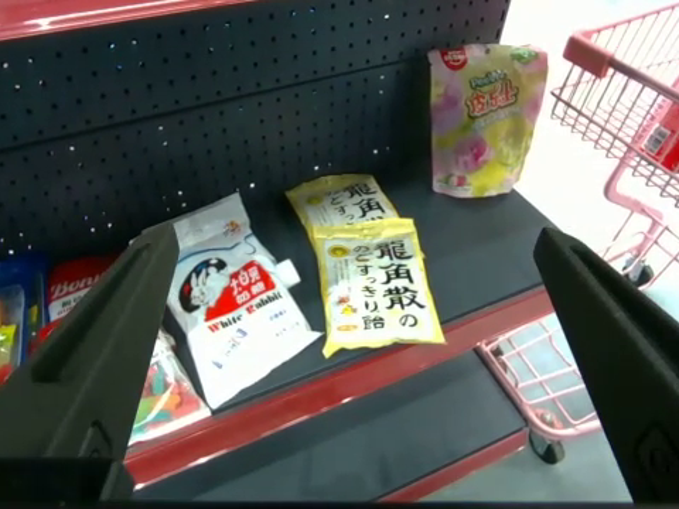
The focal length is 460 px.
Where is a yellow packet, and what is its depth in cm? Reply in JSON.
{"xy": [376, 297], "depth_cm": 52.4}
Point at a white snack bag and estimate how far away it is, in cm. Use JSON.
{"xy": [238, 316], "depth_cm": 49.5}
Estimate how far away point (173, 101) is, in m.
0.530
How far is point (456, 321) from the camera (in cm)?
53.5
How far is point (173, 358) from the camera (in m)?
0.468
